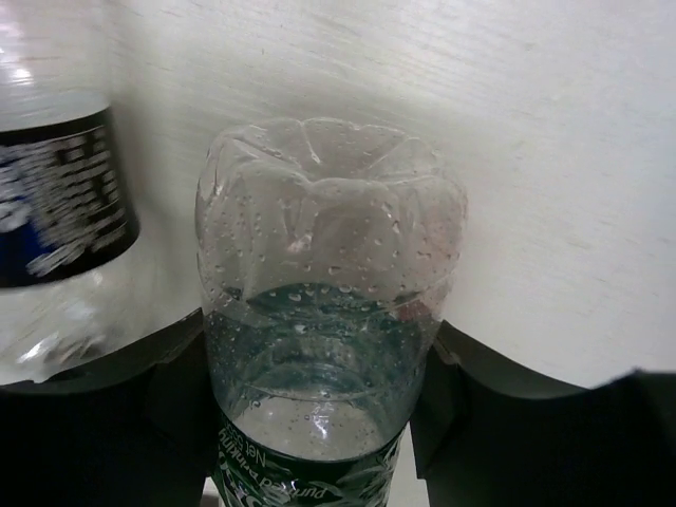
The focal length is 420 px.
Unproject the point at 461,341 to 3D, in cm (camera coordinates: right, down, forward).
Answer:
(2.9, 1.9, 9.8)

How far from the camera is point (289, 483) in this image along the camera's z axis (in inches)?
3.75

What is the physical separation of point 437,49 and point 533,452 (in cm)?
11.9

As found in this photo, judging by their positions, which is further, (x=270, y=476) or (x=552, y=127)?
(x=552, y=127)

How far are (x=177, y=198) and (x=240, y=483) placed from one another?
0.332ft

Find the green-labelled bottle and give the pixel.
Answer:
[329,243]

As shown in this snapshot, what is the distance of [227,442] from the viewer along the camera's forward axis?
0.10 m

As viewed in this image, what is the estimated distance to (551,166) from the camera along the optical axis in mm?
147

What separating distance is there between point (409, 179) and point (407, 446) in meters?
0.15

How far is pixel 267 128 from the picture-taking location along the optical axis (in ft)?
0.46

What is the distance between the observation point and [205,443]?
4.41 inches

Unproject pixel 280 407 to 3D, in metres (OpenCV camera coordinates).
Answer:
(-0.014, 0.035, 0.097)

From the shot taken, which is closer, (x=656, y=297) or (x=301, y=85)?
(x=301, y=85)

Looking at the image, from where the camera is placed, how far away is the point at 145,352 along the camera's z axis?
9.0cm

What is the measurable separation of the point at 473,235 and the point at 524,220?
0.02 meters

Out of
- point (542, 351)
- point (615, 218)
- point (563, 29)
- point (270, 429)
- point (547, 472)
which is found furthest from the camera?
point (542, 351)

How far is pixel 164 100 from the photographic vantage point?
13.8cm

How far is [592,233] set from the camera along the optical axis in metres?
0.16
